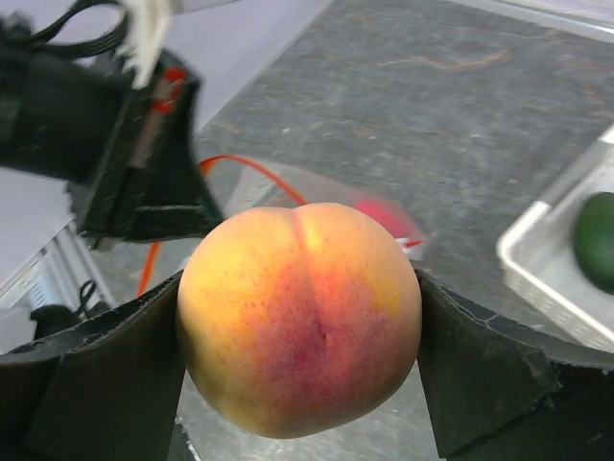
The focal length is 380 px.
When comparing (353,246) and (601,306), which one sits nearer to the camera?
(353,246)

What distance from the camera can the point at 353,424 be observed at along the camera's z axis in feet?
1.246

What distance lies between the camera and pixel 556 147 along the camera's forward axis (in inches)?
16.79

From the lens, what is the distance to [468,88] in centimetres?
50.3

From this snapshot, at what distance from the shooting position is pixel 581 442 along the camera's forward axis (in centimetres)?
5.9

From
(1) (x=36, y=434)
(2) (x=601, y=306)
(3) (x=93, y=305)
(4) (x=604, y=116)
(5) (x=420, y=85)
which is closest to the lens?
(1) (x=36, y=434)

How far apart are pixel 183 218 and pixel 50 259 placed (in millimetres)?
580

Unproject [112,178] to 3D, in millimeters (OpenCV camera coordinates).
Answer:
(-90, -25, 172)

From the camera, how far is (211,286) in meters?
0.102

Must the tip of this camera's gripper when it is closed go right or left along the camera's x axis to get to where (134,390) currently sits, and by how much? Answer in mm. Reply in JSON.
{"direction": "left", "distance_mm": 40}

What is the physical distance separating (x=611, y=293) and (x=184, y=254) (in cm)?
50.9

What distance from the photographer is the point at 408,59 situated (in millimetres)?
565

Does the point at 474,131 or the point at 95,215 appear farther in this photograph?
the point at 474,131

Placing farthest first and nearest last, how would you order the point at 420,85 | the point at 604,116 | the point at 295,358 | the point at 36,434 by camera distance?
1. the point at 420,85
2. the point at 604,116
3. the point at 295,358
4. the point at 36,434

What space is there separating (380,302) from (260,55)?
2.434ft

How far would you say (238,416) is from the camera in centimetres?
10.1

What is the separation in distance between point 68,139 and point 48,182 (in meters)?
0.592

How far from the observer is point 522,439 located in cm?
7.1

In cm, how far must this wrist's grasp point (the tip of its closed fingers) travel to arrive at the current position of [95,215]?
10.5

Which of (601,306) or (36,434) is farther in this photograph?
(601,306)

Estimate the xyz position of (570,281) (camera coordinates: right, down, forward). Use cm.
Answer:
(25.9, 4.9, 36.4)

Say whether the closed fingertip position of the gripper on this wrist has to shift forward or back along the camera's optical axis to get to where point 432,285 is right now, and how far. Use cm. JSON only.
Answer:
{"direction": "back", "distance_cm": 2.7}

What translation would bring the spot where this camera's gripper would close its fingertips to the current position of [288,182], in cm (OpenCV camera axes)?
(-2.5, -8.8, 39.5)

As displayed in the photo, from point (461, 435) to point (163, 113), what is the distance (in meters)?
0.166

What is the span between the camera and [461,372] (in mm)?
95

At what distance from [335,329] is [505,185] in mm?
405

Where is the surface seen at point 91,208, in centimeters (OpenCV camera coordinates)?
(-10.1, -1.1, 17.4)
